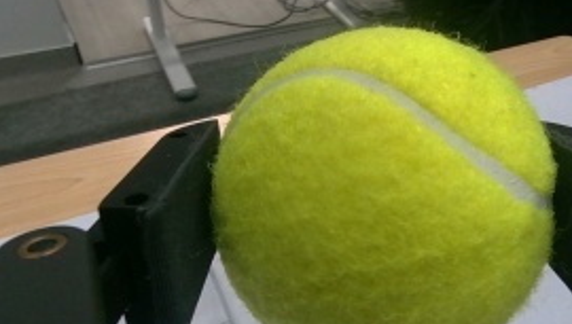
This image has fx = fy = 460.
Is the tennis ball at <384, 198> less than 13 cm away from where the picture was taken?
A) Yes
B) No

A

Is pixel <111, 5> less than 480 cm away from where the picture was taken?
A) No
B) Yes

B

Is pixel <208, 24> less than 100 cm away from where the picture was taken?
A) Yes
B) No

B

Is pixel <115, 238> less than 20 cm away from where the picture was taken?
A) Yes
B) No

A

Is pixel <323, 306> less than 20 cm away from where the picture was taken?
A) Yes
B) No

A

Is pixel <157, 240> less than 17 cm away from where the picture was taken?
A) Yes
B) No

A

